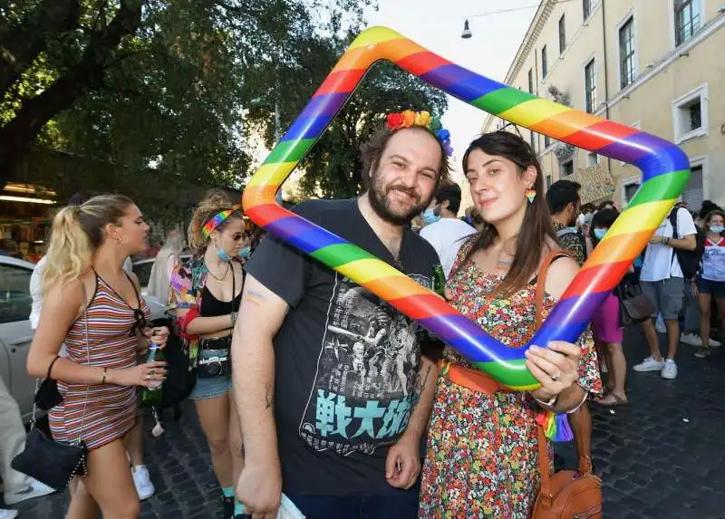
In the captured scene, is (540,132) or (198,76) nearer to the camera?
(540,132)

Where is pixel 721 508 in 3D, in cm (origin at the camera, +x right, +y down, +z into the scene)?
(244, 169, 308)

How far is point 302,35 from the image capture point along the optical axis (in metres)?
9.50

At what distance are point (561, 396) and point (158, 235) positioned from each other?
13.2m

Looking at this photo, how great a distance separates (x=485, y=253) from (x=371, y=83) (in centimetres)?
1719

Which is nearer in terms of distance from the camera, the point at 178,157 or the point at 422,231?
the point at 422,231

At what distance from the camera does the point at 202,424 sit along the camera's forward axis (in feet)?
9.96

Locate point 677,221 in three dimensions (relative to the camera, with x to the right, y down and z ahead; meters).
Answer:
(4.18, -0.51, 6.02)

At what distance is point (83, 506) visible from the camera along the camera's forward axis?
2.30 m

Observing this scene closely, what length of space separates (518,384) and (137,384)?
75.5 inches

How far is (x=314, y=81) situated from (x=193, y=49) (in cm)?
250

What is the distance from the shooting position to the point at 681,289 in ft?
19.3

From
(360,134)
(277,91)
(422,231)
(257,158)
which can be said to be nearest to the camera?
(422,231)

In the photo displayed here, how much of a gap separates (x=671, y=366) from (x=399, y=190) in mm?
5658

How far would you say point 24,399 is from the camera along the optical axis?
4.09 m

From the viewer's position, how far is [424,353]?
6.40ft

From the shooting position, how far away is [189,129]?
9.53 m

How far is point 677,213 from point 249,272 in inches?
256

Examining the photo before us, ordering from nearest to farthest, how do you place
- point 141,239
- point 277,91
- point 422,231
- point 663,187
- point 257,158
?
1. point 663,187
2. point 141,239
3. point 422,231
4. point 277,91
5. point 257,158

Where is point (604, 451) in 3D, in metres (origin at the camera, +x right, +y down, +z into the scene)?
(2.11, 1.68, 3.96)

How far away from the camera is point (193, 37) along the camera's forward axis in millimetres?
8086

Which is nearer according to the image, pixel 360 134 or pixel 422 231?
pixel 422 231

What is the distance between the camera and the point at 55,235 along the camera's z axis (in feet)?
7.83
